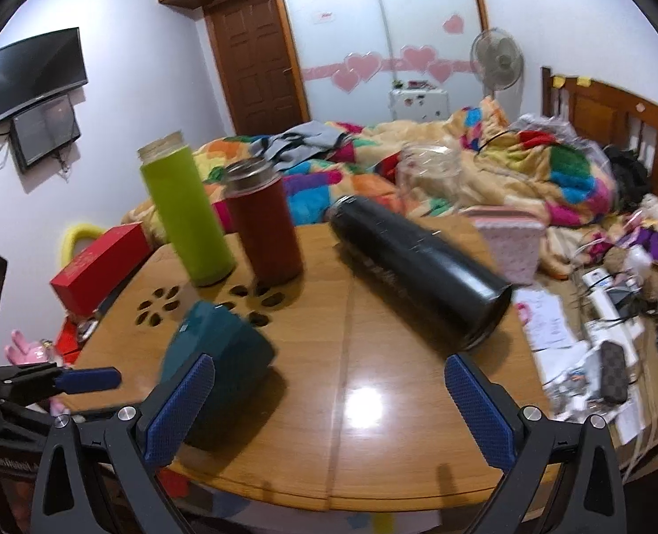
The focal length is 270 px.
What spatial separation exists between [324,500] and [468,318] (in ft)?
0.484

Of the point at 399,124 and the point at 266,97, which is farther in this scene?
the point at 266,97

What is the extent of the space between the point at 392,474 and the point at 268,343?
12.1cm

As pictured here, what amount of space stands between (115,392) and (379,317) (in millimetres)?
281

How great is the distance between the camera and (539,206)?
19.69 inches

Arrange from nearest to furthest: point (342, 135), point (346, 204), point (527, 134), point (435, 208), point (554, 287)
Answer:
point (435, 208) < point (346, 204) < point (554, 287) < point (527, 134) < point (342, 135)

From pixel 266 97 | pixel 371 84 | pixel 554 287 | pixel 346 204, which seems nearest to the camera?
pixel 346 204

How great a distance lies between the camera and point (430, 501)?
0.111 m

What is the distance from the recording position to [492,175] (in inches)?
23.01

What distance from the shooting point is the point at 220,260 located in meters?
0.307

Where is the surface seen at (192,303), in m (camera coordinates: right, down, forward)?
(-0.159, 0.042, 0.291)

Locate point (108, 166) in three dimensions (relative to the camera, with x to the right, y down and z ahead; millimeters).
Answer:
(-1289, -607, 1144)

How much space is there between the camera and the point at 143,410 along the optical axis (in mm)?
65

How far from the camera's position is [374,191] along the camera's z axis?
1.853ft

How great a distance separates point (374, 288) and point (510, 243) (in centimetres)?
32.5

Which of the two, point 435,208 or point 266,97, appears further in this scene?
point 266,97

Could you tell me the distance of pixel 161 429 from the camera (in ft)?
0.209

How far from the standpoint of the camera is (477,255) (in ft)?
0.906

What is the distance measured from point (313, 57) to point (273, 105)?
886 mm

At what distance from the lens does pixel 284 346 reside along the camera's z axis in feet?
0.737

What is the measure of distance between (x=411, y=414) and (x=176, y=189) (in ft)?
0.949

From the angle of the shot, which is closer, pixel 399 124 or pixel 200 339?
pixel 200 339

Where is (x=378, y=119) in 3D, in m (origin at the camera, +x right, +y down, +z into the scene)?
(0.396, -1.173, 1.937)
